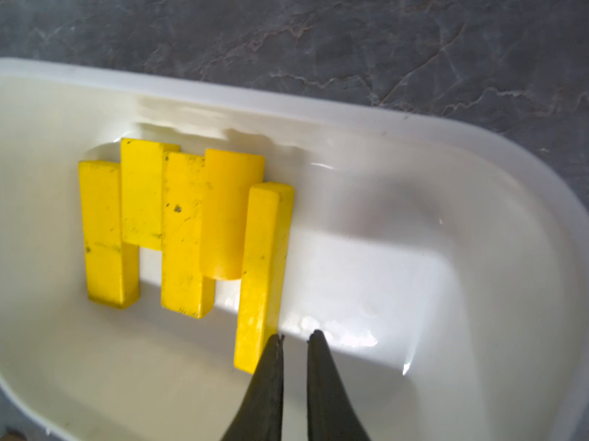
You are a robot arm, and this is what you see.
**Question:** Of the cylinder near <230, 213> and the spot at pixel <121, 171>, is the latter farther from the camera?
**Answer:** Yes.

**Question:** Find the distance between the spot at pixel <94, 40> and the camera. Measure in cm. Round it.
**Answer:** 15 cm.

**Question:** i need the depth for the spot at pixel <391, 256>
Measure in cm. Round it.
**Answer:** 13 cm.

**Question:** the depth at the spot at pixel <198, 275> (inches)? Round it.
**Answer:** 6 in.

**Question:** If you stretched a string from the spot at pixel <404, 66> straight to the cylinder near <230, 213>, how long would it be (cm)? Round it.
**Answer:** 11 cm.

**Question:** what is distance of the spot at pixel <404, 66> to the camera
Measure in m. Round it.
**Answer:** 0.12 m.

